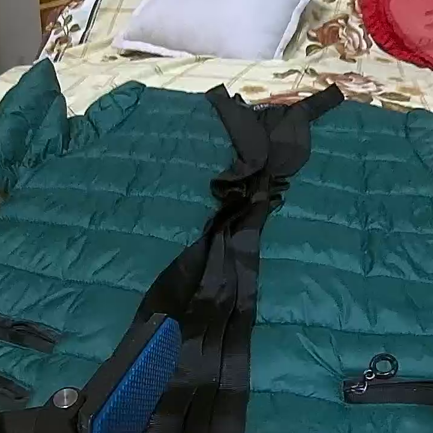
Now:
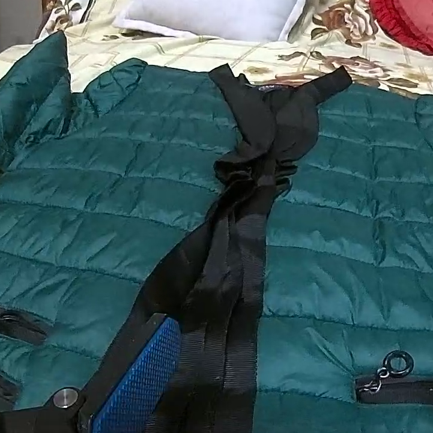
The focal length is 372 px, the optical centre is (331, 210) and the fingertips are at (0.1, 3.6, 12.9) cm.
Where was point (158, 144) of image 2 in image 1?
[158, 164]
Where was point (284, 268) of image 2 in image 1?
[277, 279]
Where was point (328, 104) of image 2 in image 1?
[320, 121]
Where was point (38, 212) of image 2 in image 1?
[44, 230]
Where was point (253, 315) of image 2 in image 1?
[247, 323]
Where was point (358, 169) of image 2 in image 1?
[349, 183]
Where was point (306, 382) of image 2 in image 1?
[296, 383]
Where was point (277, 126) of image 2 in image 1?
[270, 144]
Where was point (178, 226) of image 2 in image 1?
[176, 241]
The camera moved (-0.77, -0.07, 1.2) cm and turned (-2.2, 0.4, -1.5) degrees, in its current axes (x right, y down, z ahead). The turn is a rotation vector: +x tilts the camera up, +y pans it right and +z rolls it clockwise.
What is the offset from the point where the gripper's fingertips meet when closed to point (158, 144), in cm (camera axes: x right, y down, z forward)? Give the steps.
Match in image 1: (158, 164)
Lens distortion: too large to triangulate
Depth by eye ≈ 27.1 cm
Right of the camera ≈ -13.8 cm
Down from the camera ≈ -5.2 cm
From the fingertips = (right, down, depth) - fingertips = (-13.8, -5.2, 27.1) - (0.1, 3.6, 12.9) = (-13.9, -8.8, 14.2) cm
Between the fingers? no
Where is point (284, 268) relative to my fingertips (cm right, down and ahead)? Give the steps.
Match in image 1: (277, 279)
Lens distortion: small
With the camera's turn undone = (277, 279) rotated by (2.2, -0.4, 1.5) degrees = (273, 263)
Shift in x = 273 - 284 = -11 px
Pixels from centre = 273 - 331 = -58 px
Depth = (focal length * move right - pixels from centre * move ahead) / shift = (372 * (-0.77) - (-58) * 1.2) / (-11) = (-286.44 - (-69.6)) / (-11) = -216.84 / (-11) = 19.7 cm
Right of the camera = (x - centre x) * depth / focal length = (284 - 331) * 19.7 / 372 = -2.5 cm
Down from the camera = (y - centre y) * depth / focal length = (268 - 210) * 19.7 / 372 = 3.1 cm
From the fingertips = (right, down, depth) - fingertips = (-2.5, 3.1, 19.7) - (0.1, 3.6, 12.9) = (-2.6, -0.5, 6.8) cm
Between the fingers? no
